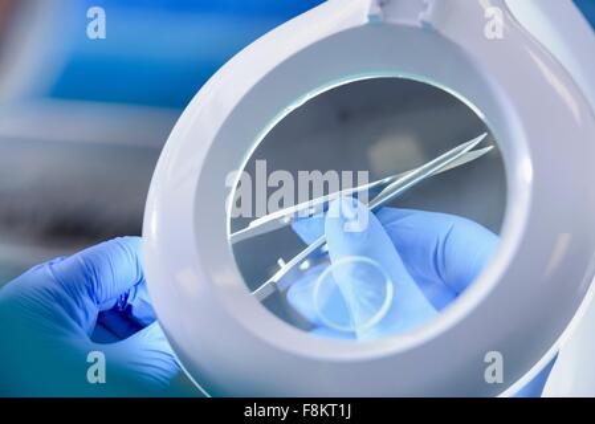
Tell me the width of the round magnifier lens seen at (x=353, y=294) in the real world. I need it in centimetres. Roughly 2.5 cm.
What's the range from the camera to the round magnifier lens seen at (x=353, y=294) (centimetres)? That's 43.0 cm.
